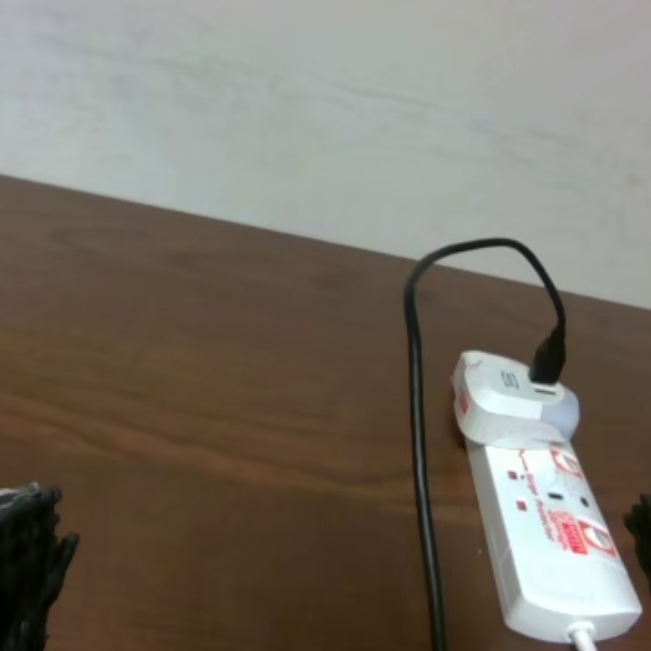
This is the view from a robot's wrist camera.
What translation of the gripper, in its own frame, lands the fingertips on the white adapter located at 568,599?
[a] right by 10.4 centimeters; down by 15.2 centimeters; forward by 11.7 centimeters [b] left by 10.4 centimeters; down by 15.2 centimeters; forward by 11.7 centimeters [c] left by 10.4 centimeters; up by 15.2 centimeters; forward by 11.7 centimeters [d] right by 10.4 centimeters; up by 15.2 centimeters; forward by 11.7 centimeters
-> [a]
